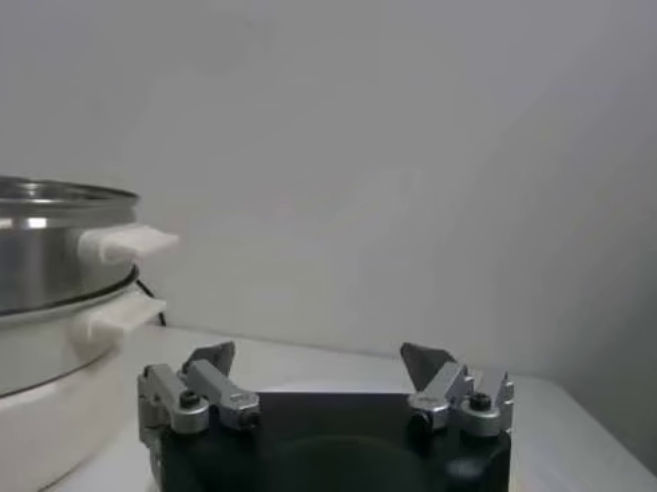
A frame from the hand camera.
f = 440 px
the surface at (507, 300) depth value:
25.0 in
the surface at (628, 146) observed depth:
23.4 in
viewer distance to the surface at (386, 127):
24.2 in
